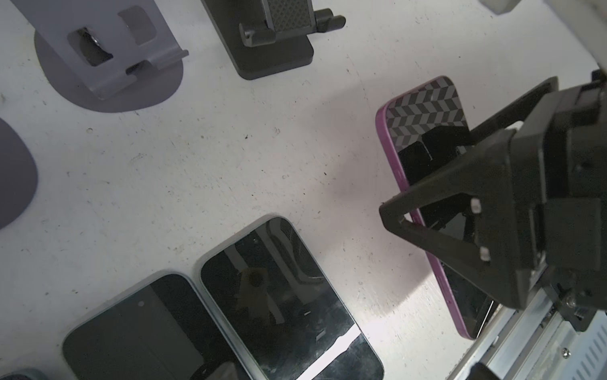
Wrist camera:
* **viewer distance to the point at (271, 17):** 20 centimetres
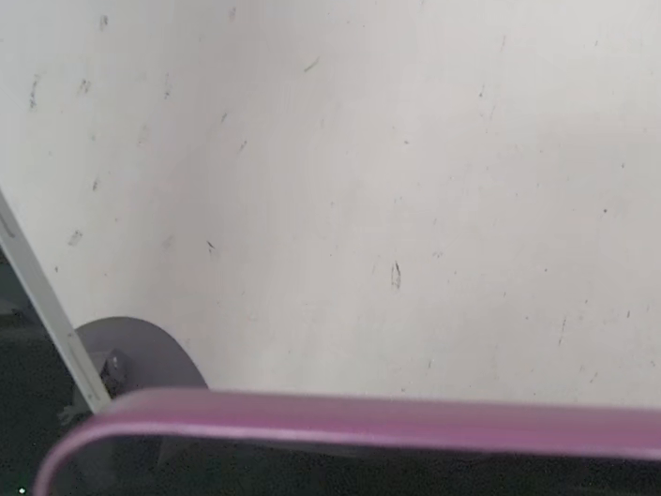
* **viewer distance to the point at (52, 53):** 31 centimetres
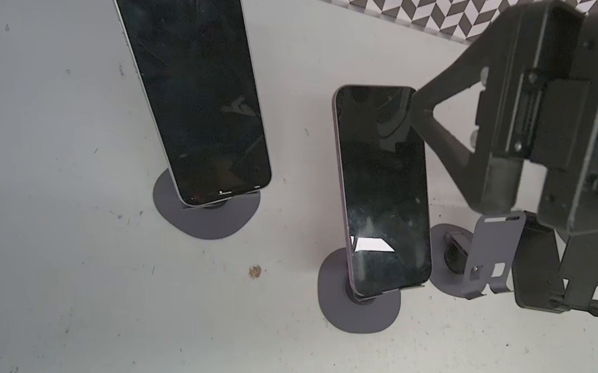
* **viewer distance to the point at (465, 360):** 32 centimetres
